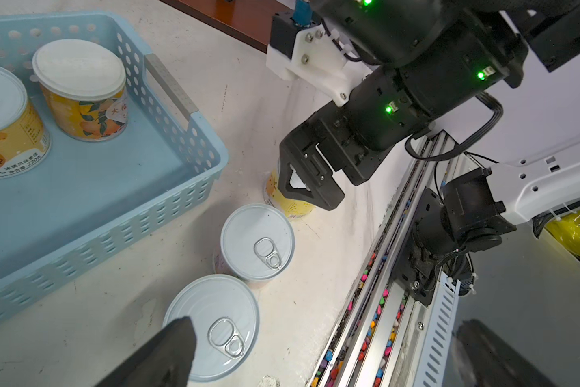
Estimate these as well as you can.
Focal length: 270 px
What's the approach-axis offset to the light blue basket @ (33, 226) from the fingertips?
14.1 cm
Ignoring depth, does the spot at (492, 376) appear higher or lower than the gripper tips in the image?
lower
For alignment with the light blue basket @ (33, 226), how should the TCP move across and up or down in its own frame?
left 26.8 cm, then down 5.9 cm
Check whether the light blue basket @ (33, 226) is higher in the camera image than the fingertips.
yes
